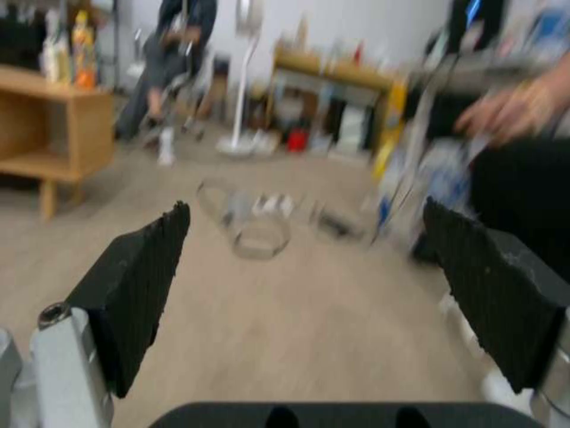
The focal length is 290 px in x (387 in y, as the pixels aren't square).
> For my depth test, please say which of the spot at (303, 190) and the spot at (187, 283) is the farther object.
spot at (303, 190)
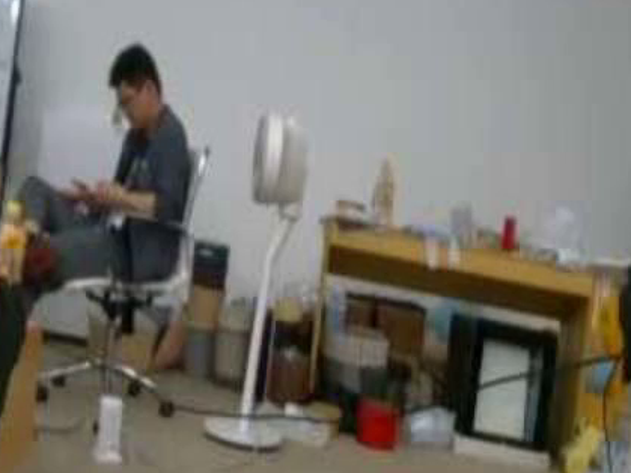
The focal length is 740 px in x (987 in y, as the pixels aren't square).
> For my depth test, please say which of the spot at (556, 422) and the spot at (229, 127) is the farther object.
spot at (229, 127)
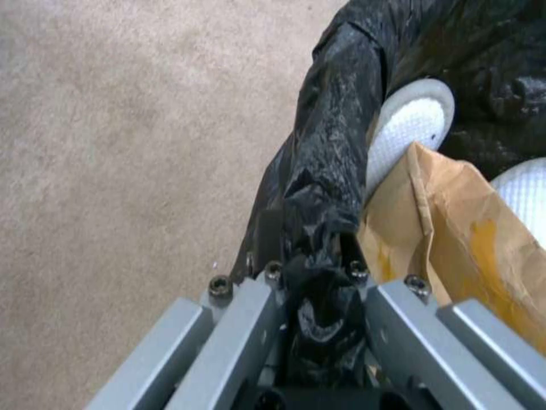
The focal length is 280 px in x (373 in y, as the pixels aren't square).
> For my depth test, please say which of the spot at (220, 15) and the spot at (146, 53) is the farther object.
spot at (220, 15)
